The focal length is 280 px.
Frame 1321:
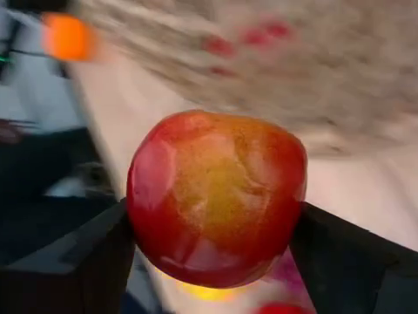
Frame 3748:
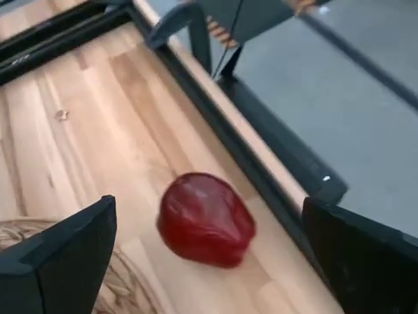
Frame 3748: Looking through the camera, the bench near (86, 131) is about 375 millimetres away.
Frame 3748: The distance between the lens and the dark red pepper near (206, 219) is 225 millimetres.
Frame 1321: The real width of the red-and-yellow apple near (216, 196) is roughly 54 millimetres.
